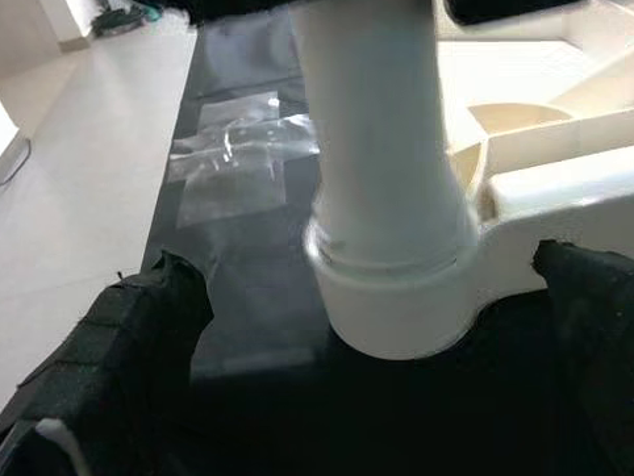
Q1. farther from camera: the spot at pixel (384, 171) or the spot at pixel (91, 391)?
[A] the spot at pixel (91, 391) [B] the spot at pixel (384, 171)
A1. B

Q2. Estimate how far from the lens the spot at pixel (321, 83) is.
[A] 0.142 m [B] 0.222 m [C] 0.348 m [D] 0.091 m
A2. A

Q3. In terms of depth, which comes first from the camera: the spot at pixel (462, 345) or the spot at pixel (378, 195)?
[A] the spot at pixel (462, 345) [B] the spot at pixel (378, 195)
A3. B

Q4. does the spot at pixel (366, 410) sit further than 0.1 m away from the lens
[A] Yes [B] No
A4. A

